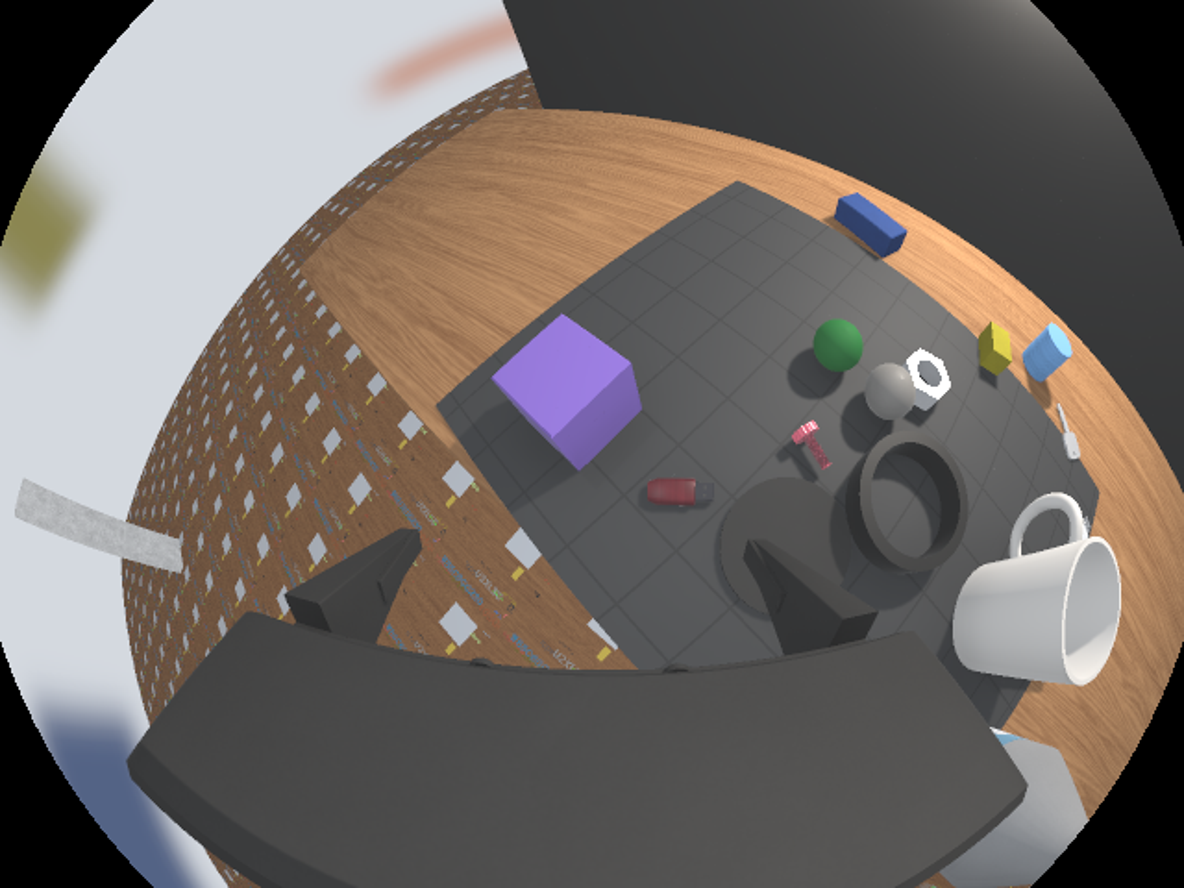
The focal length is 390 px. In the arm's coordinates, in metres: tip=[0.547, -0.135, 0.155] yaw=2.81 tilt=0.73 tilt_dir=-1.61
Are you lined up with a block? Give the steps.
Block: at (572, 389)
Going straight down, the gripper lands at: (632, 570)
Offset right in the image: about -0.027 m
Offset up in the image: about 0.096 m
Image right, in the arm's axes = (cos(yaw), sin(yaw)) = (cos(2.81), sin(2.81)) = (-0.946, 0.326)
Image up, in the arm's axes = (-sin(yaw), cos(yaw)) = (-0.326, -0.946)
Move = offset right * image right + offset up * image up = -0.027 * (-0.946, 0.326) + 0.096 * (-0.326, -0.946) = (-0.006, -0.100) m
New position = tip + move = (0.547, -0.135) + (-0.006, -0.100) = (0.541, -0.235) m
Distance to move = sqrt((-0.006)^2 + (-0.100)^2) = 0.100 m
Lined up (within 0.02 m)? 0.100 >= 0.02, so no
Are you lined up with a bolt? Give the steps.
Bolt: at (811, 443)
Going straight down, the gripper lands at: (632, 570)
Offset right in the image: about 0.120 m
Offset up in the image: about 0.074 m
Image right, in the arm's axes = (cos(yaw), sin(yaw)) = (cos(2.81), sin(2.81)) = (-0.946, 0.326)
Image up, in the arm's axes = (-sin(yaw), cos(yaw)) = (-0.326, -0.946)
Move = offset right * image right + offset up * image up = 0.120 * (-0.946, 0.326) + 0.074 * (-0.326, -0.946) = (-0.138, -0.031) m
New position = tip + move = (0.547, -0.135) + (-0.138, -0.031) = (0.409, -0.166) m
Distance to move = sqrt((-0.138)^2 + (-0.031)^2) = 0.141 m
Lined up (within 0.02 m)? 0.141 >= 0.02, so no
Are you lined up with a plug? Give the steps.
Plug: at (679, 491)
Going straight down, the gripper lands at: (632, 570)
Offset right in the image: about 0.031 m
Offset up in the image: about 0.049 m
Image right, in the arm's axes = (cos(yaw), sin(yaw)) = (cos(2.81), sin(2.81)) = (-0.946, 0.326)
Image up, in the arm's axes = (-sin(yaw), cos(yaw)) = (-0.326, -0.946)
Move = offset right * image right + offset up * image up = 0.031 * (-0.946, 0.326) + 0.049 * (-0.326, -0.946) = (-0.045, -0.036) m
New position = tip + move = (0.547, -0.135) + (-0.045, -0.036) = (0.502, -0.171) m
Distance to move = sqrt((-0.045)^2 + (-0.036)^2) = 0.058 m
Lined up (within 0.02 m)? 0.058 >= 0.02, so no
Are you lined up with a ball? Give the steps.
Ball: at (838, 345)
Going straight down, the gripper lands at: (632, 570)
Offset right in the image: about 0.149 m
Offset up in the image: about 0.136 m
Image right, in the arm's axes = (cos(yaw), sin(yaw)) = (cos(2.81), sin(2.81)) = (-0.946, 0.326)
Image up, in the arm's axes = (-sin(yaw), cos(yaw)) = (-0.326, -0.946)
Move = offset right * image right + offset up * image up = 0.149 * (-0.946, 0.326) + 0.136 * (-0.326, -0.946) = (-0.185, -0.080) m
New position = tip + move = (0.547, -0.135) + (-0.185, -0.080) = (0.362, -0.215) m
Distance to move = sqrt((-0.185)^2 + (-0.080)^2) = 0.202 m
Lined up (within 0.02 m)? 0.202 >= 0.02, so no
